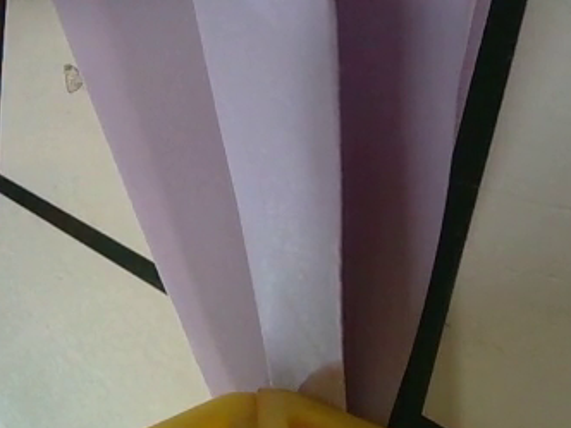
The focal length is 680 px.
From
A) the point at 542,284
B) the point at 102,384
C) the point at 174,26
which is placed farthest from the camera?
the point at 102,384

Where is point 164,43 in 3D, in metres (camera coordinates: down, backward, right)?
(-0.026, -0.102, -0.019)

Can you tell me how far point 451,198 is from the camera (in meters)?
0.076

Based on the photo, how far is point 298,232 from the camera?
0.089 meters

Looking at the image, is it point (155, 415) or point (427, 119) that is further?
point (155, 415)

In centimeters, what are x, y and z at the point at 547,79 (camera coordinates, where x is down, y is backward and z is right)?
(-1.3, -6.8, 2.6)

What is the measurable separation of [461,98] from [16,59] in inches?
3.59

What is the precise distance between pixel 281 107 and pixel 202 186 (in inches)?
0.78

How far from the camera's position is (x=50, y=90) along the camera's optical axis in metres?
0.122

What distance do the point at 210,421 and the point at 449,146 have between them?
0.139ft

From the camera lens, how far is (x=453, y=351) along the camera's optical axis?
0.079 meters

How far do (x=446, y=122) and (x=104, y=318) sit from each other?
0.073m

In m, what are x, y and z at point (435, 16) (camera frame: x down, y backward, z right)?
(-0.021, -0.073, 0.016)

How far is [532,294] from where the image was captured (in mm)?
72

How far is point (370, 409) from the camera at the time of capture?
0.087 meters

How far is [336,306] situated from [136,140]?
44 mm

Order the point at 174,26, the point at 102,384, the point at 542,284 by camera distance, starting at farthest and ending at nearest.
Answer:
1. the point at 102,384
2. the point at 174,26
3. the point at 542,284

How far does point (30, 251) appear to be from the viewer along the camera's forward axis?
0.438ft

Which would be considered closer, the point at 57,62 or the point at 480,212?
the point at 480,212

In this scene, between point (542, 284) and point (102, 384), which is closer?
point (542, 284)

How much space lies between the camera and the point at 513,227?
7.2 centimetres

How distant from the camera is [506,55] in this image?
0.070 metres
